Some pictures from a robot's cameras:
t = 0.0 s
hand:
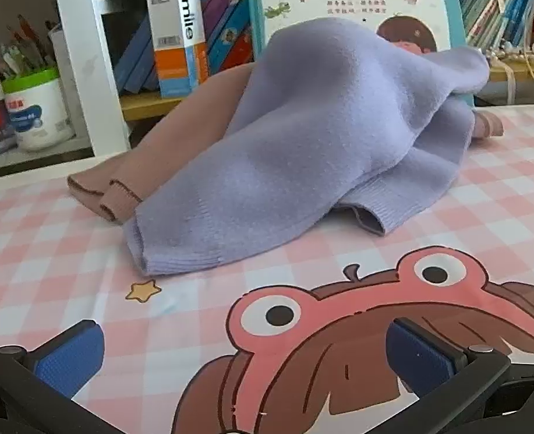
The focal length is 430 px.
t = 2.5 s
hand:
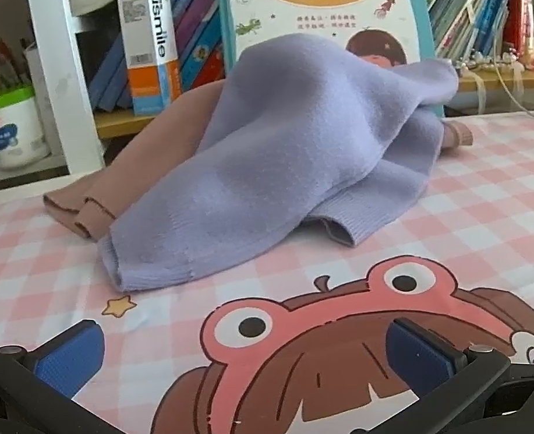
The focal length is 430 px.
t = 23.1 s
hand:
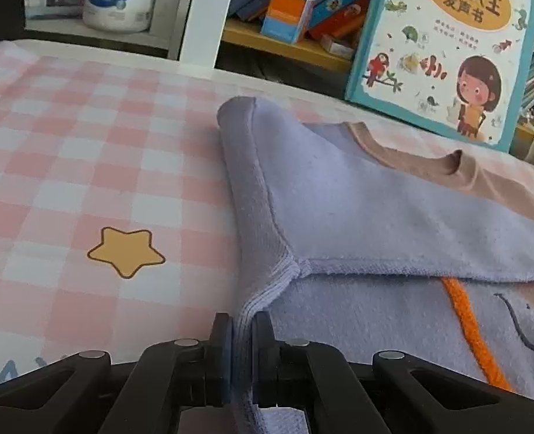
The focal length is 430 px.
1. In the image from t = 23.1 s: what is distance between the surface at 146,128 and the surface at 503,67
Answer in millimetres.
Estimated: 463 mm.
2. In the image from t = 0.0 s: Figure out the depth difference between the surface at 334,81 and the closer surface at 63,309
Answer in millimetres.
Just about 48 mm.
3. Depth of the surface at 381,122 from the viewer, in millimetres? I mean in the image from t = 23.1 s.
Its depth is about 463 mm.
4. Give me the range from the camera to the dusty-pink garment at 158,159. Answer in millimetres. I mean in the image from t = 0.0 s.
About 330 mm.
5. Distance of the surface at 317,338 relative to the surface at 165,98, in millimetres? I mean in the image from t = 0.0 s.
About 370 mm, straight-line.
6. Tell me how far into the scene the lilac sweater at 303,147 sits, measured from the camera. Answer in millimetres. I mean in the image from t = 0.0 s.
It's roughly 268 mm from the lens.
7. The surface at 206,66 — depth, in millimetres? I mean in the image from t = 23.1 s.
Around 461 mm.
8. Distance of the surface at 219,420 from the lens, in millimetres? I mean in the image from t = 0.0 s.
160 mm, roughly.
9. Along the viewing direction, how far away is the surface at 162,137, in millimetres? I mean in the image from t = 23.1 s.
It's about 295 mm away.
